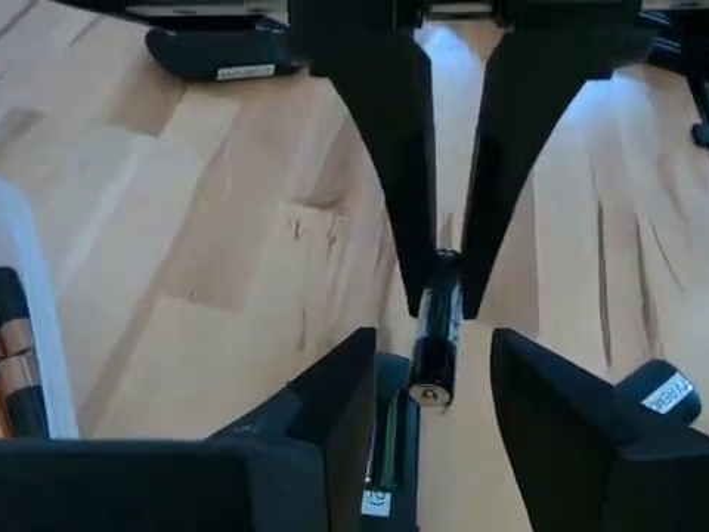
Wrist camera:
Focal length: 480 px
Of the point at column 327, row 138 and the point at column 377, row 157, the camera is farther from the point at column 327, row 138.
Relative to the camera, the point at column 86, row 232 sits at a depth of 0.275 meters.
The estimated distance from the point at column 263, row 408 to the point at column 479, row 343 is 0.224 meters.
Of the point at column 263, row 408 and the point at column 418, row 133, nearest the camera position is the point at column 263, row 408.
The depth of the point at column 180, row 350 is 0.248 meters.
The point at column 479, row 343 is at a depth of 0.275 meters.
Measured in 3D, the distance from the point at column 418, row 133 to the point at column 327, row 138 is 0.245 meters.
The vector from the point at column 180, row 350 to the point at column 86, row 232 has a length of 0.091 meters.
